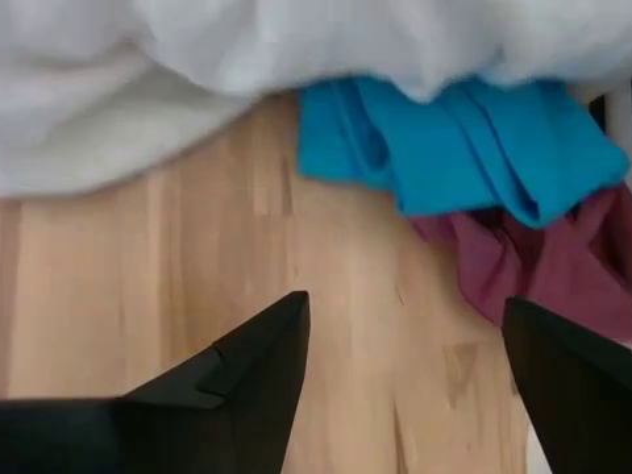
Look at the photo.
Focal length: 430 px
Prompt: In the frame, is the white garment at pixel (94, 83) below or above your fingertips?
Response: above

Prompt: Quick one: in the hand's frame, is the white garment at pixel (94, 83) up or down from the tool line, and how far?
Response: 55 millimeters up

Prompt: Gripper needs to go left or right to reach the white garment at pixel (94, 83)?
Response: left

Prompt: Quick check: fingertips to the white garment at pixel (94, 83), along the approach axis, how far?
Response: 59 millimeters

